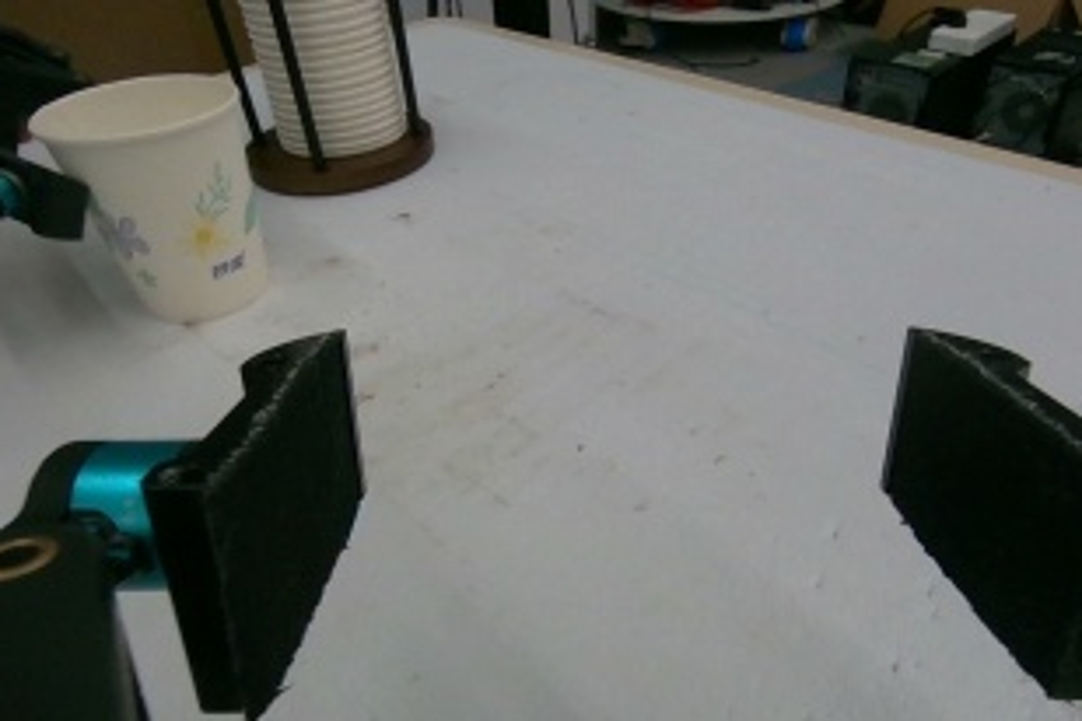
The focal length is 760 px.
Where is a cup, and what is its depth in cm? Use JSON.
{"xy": [138, 134], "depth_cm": 26.1}
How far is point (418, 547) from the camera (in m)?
0.22
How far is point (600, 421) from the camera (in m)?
0.26
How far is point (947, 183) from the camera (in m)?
0.38
